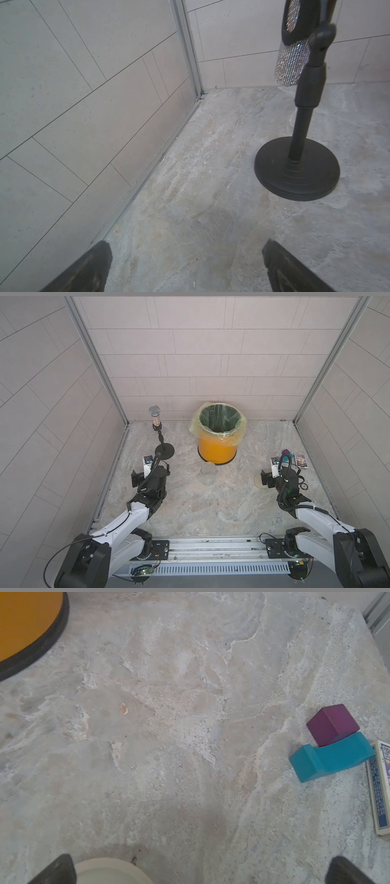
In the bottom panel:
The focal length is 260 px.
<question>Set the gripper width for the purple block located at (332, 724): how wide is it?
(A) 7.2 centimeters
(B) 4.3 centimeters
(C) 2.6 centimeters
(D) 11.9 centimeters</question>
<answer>(B)</answer>
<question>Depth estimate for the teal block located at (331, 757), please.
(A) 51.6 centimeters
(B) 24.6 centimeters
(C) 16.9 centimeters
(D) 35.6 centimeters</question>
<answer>(B)</answer>
